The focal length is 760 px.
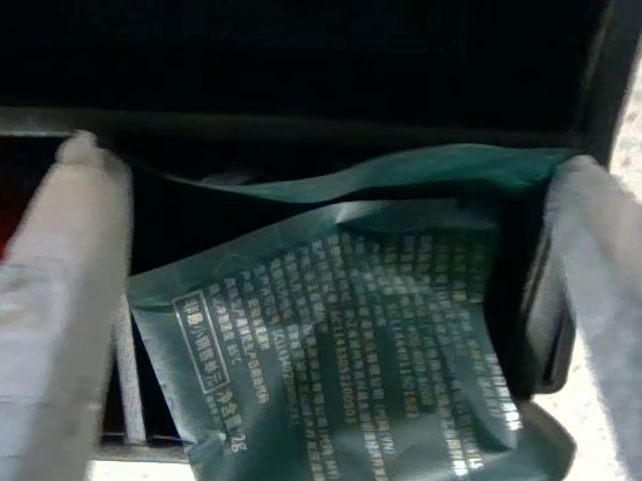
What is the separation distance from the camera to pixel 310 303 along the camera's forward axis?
137 millimetres

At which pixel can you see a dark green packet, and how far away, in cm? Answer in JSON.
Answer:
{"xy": [349, 351], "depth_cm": 14.1}

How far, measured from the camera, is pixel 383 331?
0.138 metres

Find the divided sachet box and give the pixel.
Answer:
(627, 21)

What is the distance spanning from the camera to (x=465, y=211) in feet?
0.439

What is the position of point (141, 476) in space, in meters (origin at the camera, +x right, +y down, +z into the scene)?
(-0.058, 0.076, 0.240)

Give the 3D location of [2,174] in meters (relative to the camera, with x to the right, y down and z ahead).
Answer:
(-0.061, -0.013, 0.141)

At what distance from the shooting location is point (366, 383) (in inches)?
5.68

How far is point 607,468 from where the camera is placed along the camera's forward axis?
9.58 inches

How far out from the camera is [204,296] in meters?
0.137

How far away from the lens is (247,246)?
0.436 feet

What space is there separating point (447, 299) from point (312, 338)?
2.6 centimetres

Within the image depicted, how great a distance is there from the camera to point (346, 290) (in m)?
0.136

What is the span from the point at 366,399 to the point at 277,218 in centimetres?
3.9

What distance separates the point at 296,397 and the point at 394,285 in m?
0.031

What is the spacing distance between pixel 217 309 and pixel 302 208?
25mm
